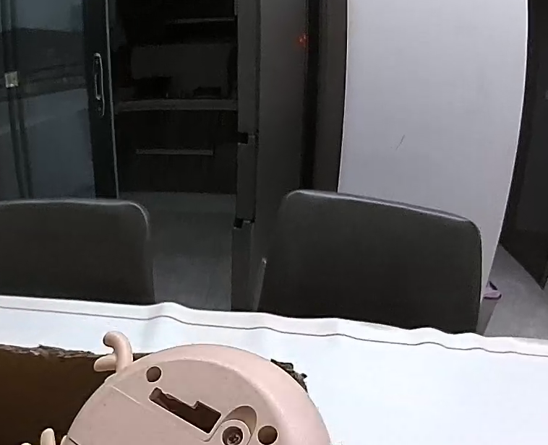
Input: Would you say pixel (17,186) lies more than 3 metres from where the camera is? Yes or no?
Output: No.
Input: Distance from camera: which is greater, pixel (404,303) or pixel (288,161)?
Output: pixel (288,161)
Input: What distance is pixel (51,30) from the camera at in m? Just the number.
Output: 1.28
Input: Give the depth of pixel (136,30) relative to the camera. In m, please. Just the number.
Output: 3.02
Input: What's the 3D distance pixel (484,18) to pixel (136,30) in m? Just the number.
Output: 2.58
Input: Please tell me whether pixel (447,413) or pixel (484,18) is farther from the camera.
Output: pixel (484,18)
